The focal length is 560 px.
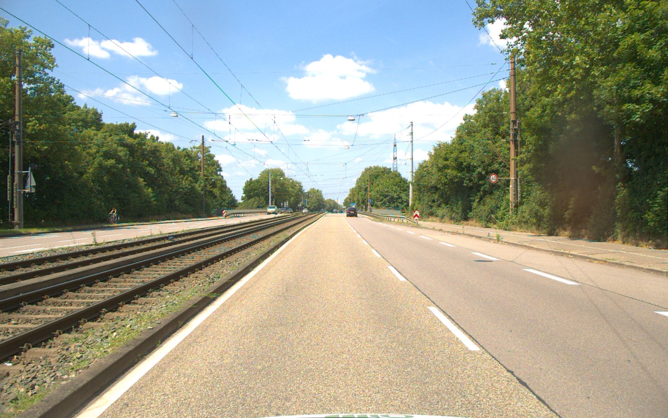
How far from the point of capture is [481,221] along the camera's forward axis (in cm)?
4397

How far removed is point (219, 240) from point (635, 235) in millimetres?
17838

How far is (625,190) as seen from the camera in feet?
76.1

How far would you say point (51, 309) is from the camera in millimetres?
8599

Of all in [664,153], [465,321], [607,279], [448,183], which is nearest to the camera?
[465,321]

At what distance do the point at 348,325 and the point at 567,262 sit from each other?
12.1 m

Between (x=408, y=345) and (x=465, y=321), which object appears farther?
(x=465, y=321)

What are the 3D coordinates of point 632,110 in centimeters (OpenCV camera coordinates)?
(1001, -311, 1919)

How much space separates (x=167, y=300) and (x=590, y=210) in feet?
75.6

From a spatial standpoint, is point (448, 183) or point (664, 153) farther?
point (448, 183)

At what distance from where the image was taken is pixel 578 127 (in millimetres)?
23484

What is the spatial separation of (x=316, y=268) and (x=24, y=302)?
7060mm

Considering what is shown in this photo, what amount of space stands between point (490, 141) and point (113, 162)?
123 feet

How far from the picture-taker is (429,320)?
7.83 metres

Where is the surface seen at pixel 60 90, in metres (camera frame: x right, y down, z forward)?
(-21.24, -8.32, 42.71)

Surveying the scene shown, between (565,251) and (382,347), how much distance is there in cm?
1625

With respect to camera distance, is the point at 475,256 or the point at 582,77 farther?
the point at 582,77

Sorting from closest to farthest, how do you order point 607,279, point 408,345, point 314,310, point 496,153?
point 408,345 → point 314,310 → point 607,279 → point 496,153

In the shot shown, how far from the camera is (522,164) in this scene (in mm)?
39559

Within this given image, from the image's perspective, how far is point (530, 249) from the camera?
22424mm

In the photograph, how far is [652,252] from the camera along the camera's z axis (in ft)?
61.0

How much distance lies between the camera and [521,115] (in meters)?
39.3

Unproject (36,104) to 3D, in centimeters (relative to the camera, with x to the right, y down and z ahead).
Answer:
(-2176, -691, 4038)
